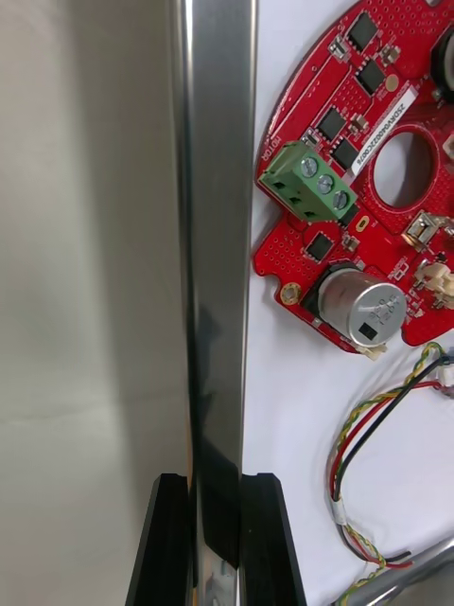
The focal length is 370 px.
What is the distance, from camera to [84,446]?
11.6 cm

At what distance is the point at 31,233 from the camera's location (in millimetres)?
87

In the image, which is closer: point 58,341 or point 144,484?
point 58,341

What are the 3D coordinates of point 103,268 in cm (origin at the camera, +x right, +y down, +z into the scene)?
(-3.0, -0.9, 9.6)

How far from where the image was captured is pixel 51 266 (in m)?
0.090

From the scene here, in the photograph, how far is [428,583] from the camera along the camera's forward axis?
0.288 metres

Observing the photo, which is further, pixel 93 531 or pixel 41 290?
pixel 93 531

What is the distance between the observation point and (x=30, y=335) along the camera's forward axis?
9.4cm

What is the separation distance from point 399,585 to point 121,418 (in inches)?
11.05

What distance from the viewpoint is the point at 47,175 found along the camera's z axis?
84 mm

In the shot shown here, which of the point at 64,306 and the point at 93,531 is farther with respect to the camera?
the point at 93,531

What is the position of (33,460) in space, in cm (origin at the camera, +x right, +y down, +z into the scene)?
(-5.6, 4.8, 11.1)

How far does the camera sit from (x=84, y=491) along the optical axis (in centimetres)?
12.4

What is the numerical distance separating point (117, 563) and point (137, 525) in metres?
0.021

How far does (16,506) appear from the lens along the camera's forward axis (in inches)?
4.57

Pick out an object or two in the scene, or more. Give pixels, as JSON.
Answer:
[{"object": "circuit board", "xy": [369, 170]}, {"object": "cable", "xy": [375, 422]}]

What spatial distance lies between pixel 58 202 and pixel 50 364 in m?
0.042
